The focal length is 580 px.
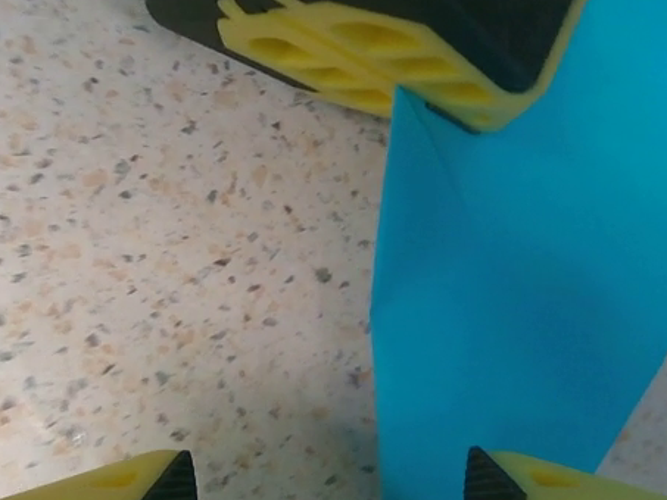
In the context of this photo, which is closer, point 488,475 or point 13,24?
point 488,475

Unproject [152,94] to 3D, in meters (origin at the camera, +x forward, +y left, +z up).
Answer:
(0.134, 0.042, 0.036)

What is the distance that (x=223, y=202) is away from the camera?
132mm

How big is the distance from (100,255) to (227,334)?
0.107ft

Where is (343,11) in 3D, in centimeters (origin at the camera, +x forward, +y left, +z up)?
(7.1, -0.1, 2.9)

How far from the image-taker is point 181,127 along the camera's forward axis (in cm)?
13.3

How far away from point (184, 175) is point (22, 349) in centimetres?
5.0

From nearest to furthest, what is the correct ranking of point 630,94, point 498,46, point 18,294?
point 498,46 < point 18,294 < point 630,94

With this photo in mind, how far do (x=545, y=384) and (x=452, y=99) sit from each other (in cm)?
7.2

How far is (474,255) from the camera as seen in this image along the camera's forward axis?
0.134 m

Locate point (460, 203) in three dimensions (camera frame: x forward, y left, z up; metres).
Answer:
(0.134, -0.029, 0.011)

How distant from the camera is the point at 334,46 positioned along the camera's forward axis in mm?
86

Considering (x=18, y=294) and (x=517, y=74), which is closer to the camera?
(x=517, y=74)

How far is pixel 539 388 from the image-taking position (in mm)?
133

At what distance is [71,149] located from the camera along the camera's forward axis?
128mm

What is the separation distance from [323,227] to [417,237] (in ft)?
0.072

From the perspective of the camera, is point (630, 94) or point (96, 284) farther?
point (630, 94)

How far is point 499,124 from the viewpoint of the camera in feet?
0.368

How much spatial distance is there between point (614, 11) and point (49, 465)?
0.173 meters

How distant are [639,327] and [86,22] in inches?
5.95

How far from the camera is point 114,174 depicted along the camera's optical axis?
0.421 feet

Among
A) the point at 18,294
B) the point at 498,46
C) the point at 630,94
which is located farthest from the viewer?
the point at 630,94

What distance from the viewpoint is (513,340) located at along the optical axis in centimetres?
13.4
